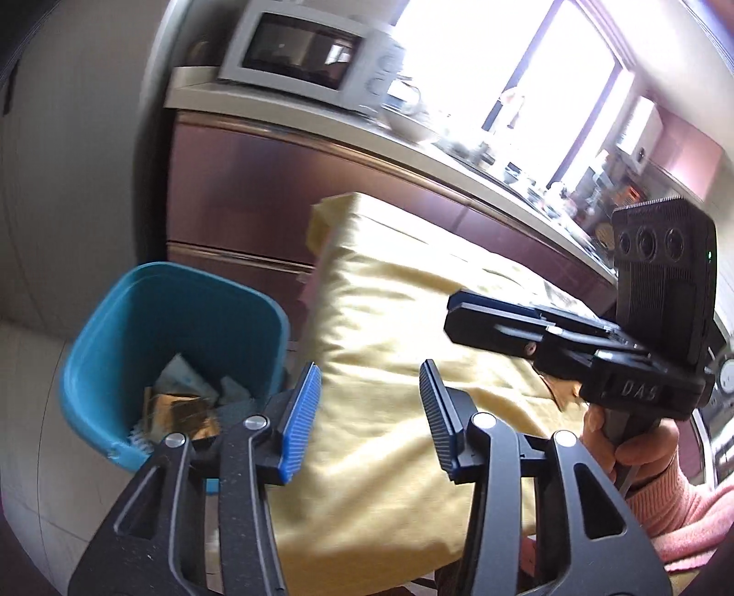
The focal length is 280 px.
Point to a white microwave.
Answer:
(303, 50)

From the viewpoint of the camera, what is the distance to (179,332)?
271mm

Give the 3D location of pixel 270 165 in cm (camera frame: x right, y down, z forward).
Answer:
(-20.1, -26.5, 50.2)

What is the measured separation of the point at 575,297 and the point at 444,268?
1.286m

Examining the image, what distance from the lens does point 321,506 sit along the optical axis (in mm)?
114

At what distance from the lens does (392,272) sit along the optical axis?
0.293 m

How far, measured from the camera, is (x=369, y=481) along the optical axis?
132 millimetres

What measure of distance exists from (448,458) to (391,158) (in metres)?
0.595

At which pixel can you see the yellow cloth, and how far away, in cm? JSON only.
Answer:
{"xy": [390, 321], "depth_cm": 24.1}

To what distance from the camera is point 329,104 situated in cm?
63.4

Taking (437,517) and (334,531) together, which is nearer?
(334,531)

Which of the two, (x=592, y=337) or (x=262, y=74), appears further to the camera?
(x=262, y=74)

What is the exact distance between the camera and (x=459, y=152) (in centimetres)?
106.3

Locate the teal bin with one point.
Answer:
[87,366]

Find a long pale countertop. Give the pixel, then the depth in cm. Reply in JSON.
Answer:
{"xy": [320, 124], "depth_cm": 46.5}

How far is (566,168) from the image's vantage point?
1398 mm

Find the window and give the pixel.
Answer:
(504,60)

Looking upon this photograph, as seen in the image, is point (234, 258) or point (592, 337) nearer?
point (592, 337)

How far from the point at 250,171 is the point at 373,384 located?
0.510m

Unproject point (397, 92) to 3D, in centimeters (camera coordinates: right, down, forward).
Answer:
(10.6, -77.4, 86.0)

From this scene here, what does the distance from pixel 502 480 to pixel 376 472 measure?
0.344 ft

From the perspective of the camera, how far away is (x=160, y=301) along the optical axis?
0.794 feet
